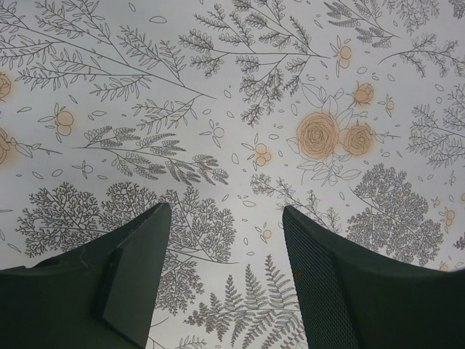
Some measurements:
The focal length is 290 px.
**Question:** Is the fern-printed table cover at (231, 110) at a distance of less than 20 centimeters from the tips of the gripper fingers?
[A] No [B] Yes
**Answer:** B

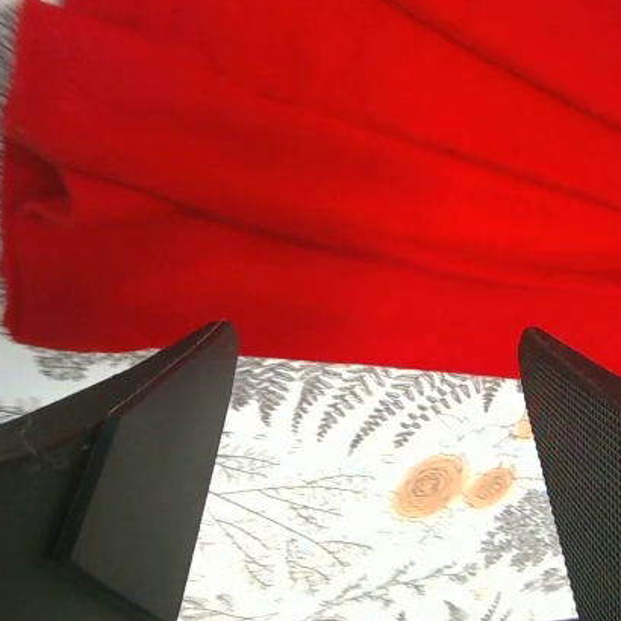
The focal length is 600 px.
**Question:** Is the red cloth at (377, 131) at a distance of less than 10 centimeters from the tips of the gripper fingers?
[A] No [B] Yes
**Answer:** B

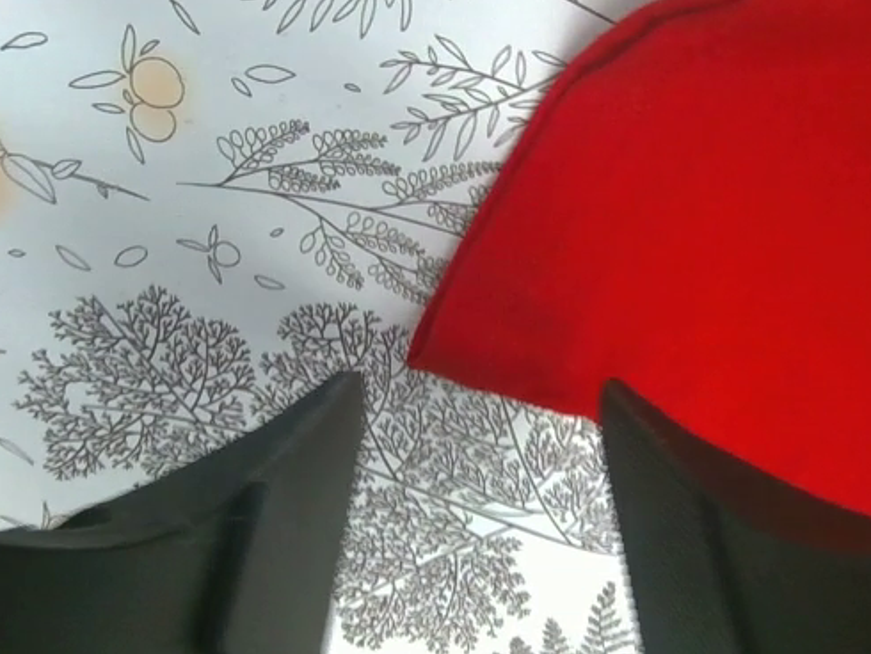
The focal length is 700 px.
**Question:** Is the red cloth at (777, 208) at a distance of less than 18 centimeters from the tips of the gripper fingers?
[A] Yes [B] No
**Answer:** A

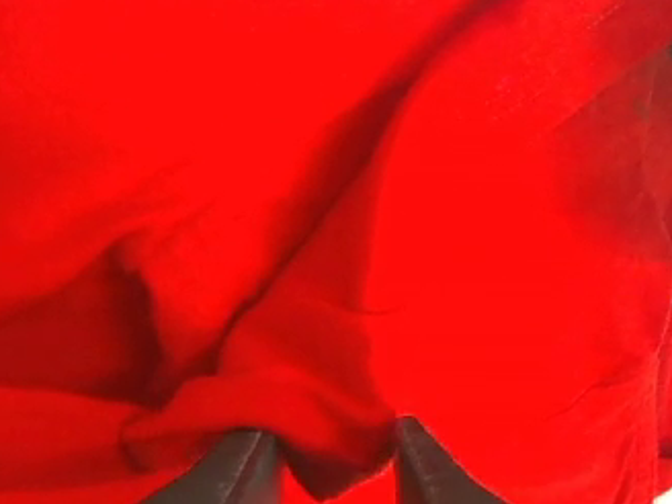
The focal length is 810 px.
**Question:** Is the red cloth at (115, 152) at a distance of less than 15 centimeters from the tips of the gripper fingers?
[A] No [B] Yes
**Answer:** B

